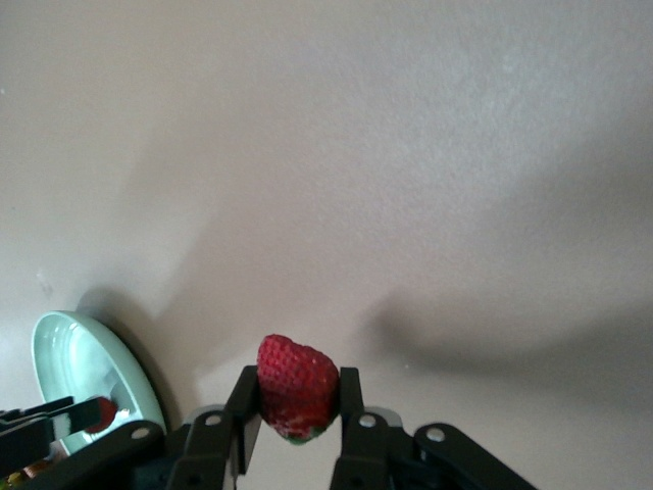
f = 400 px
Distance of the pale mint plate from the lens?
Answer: 390 mm
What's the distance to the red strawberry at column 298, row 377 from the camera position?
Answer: 137 mm
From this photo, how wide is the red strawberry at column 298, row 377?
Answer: 27 mm
